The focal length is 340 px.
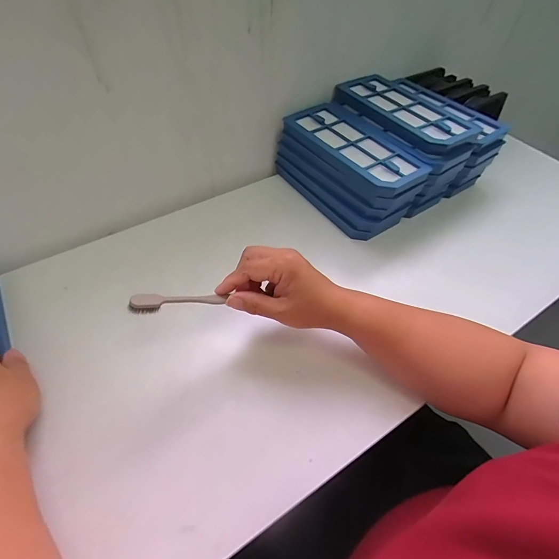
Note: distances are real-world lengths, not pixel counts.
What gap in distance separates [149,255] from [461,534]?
0.562 m

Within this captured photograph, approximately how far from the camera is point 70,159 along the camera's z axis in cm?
43.1

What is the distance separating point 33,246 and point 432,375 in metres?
0.506

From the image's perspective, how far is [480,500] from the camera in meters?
0.230

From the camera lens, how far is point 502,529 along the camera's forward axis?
7.90 inches

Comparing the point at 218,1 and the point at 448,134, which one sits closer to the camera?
the point at 218,1

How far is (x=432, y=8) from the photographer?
48.5 centimetres

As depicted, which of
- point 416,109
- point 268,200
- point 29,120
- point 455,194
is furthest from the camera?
point 268,200

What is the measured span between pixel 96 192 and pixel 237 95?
230 millimetres

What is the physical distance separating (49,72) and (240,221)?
0.344 meters

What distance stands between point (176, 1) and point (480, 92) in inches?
18.70

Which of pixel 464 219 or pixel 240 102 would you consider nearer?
pixel 240 102

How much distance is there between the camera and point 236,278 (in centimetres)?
31.0

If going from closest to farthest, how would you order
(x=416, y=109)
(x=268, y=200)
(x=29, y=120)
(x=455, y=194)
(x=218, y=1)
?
(x=218, y=1) < (x=29, y=120) < (x=416, y=109) < (x=455, y=194) < (x=268, y=200)

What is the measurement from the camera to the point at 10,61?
38.1cm

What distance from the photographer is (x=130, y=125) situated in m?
0.423

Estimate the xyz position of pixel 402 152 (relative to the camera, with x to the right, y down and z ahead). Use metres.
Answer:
(0.165, -0.171, 0.455)

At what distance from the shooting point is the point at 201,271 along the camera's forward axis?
24.99 inches

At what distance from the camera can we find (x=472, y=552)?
0.648 feet

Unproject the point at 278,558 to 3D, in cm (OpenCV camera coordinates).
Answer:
(-0.1, 29.6, 36.0)

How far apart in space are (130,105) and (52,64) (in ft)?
0.288

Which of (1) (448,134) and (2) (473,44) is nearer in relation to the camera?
(1) (448,134)

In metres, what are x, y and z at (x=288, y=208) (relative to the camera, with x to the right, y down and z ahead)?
(0.016, -0.132, 0.628)
